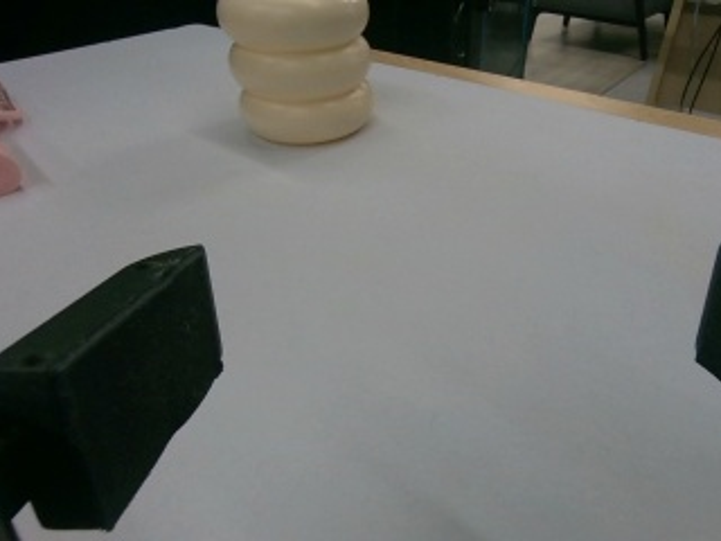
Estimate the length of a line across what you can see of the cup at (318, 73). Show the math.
True size: about 9.3 cm
Edges: (233, 73), (366, 73)
Size in the image = 366 - 233 = 133 px
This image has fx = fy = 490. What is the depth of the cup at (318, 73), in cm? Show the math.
Depth = focal length * true size / size in the image = 490 * 9.3 / 133 = 34.3 cm
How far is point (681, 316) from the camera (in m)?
0.219
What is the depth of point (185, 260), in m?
0.079
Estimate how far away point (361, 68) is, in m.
0.352
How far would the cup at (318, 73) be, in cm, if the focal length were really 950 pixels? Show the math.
Depth = focal length * true size / size in the image = 950 * 9.3 / 133 = 66.4 cm
